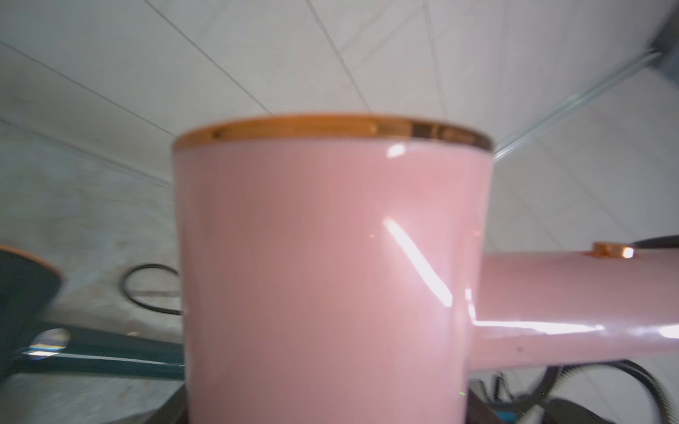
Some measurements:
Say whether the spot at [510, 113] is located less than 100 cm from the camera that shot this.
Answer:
yes
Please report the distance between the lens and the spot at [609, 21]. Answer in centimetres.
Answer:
That's 50.9 cm.
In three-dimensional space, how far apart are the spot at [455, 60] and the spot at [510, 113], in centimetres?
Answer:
They're about 32.7 cm apart.
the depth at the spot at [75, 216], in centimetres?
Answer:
Estimated at 25.4 cm.
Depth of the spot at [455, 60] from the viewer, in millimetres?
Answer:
Approximately 431 mm.
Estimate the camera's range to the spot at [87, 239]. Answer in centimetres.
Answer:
It's roughly 25.2 cm from the lens.
